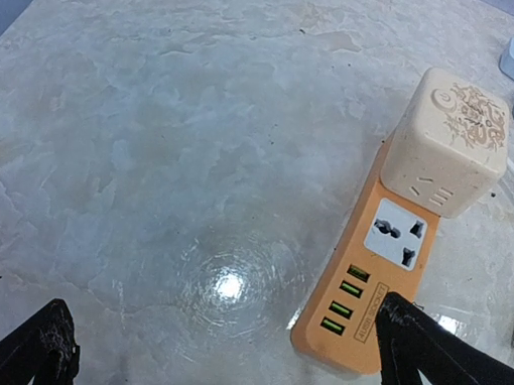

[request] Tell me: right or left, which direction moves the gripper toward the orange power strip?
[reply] right
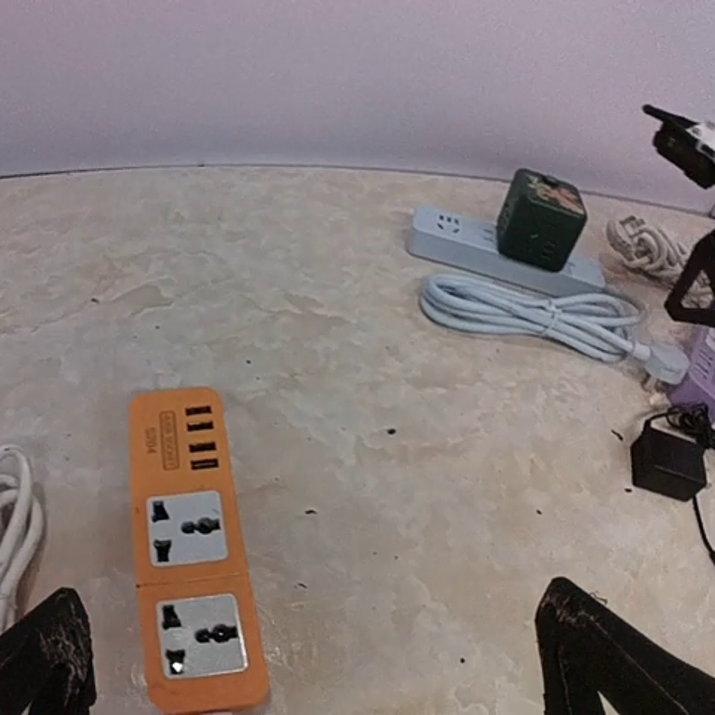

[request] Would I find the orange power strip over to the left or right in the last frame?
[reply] left
